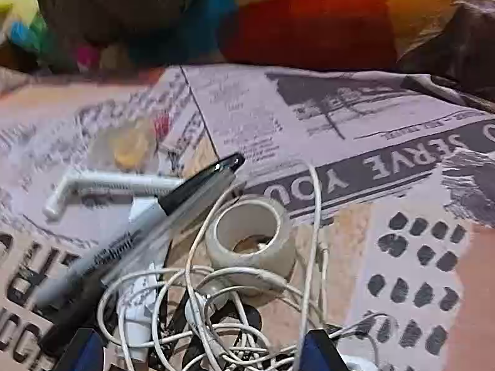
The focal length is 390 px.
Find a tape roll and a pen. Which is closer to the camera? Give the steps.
Tape roll: pixel (252, 222), depth ≈ 16.5 cm
Pen: pixel (53, 290), depth ≈ 19.7 cm
Comparison: 16.5 < 19.7
Answer: tape roll
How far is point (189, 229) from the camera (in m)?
0.19
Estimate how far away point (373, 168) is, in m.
0.18
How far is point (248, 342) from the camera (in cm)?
15.5
